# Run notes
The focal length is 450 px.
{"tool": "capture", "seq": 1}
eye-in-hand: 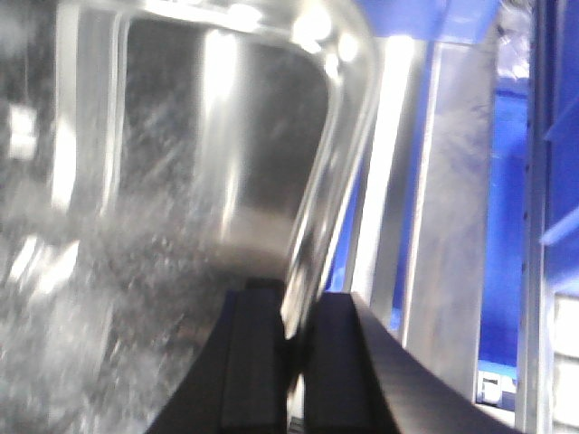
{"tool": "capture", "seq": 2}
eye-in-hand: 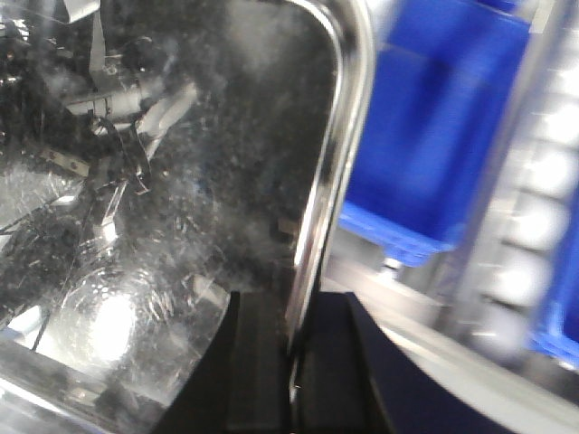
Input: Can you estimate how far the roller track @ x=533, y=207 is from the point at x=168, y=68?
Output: ~0.286 m.
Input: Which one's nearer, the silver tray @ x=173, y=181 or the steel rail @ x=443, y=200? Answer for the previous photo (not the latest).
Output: The silver tray.
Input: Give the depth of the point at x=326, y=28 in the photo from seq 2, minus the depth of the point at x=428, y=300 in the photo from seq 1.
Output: -0.106 m.
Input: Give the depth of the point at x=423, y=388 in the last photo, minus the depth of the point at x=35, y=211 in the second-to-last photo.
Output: -0.135 m.
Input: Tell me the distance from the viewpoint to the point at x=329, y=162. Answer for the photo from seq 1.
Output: ~0.193 m.
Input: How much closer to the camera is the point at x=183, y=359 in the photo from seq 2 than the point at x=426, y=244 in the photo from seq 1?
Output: 0.094 m.
